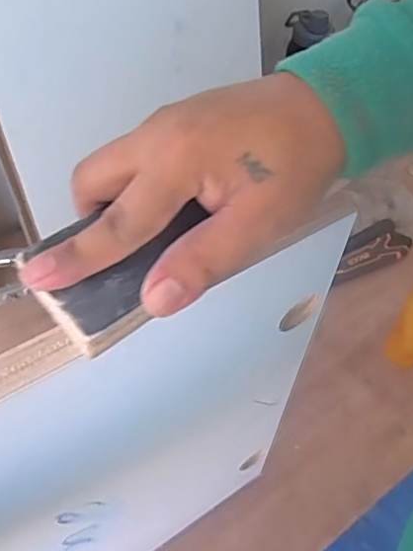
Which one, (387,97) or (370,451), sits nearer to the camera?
(387,97)

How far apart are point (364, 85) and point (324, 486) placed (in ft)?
1.866

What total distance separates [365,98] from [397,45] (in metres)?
0.028

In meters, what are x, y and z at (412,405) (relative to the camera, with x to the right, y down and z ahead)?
(0.274, 0.171, 0.753)

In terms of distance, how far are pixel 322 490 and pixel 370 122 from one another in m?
0.555

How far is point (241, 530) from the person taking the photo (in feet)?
2.140

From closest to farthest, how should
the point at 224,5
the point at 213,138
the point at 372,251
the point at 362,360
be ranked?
the point at 213,138
the point at 224,5
the point at 362,360
the point at 372,251

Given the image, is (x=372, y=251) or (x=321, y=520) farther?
(x=372, y=251)

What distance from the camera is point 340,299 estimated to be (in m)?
0.848

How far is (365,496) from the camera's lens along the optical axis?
2.262ft

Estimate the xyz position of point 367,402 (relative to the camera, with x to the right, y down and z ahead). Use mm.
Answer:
(214, 168, 756)

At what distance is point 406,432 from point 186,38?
56.9 centimetres

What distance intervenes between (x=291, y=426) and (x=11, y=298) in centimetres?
38.9

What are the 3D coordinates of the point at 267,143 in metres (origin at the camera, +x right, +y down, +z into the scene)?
(0.025, -0.055, 0.230)

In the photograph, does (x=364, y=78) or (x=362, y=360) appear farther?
(x=362, y=360)

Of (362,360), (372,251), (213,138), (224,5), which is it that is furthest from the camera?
(372,251)

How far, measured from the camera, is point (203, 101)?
25.0 centimetres

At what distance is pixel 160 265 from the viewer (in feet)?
0.790

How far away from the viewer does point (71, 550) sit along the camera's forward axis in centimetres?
44.6

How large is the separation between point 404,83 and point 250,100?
6.9 centimetres

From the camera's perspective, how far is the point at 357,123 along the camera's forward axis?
9.53 inches

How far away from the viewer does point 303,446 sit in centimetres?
71.9

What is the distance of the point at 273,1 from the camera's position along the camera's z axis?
4.805ft
